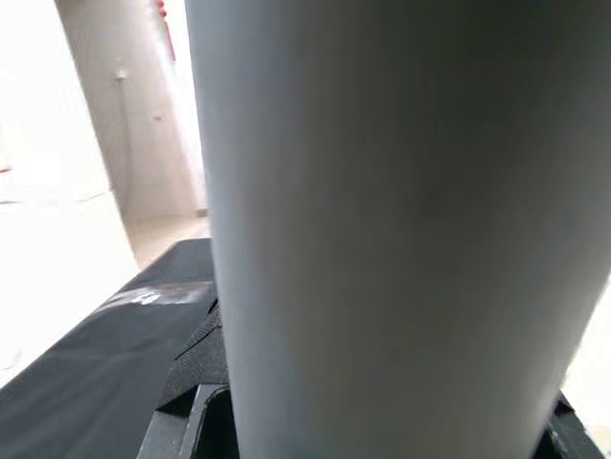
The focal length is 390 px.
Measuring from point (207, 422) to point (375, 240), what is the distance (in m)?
0.04

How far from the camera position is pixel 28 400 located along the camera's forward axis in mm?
342

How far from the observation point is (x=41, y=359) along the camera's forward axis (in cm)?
40.2

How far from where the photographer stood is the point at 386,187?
0.142ft

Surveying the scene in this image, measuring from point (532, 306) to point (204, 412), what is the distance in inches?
2.02

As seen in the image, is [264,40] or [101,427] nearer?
[264,40]

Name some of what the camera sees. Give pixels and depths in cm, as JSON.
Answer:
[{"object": "leg", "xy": [383, 239], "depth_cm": 4.5}]

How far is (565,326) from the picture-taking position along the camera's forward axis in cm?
5.2

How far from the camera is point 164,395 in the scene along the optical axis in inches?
2.63

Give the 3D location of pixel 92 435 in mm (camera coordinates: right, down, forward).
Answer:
(-158, 153, 290)

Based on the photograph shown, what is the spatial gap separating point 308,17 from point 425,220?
25 millimetres

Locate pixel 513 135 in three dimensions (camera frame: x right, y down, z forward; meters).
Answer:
(0.022, -0.010, 0.040)

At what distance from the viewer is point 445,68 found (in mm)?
38

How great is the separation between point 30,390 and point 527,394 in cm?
42.8

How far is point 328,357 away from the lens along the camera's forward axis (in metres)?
0.05

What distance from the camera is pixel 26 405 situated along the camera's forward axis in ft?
1.10

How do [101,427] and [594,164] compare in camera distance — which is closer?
[594,164]
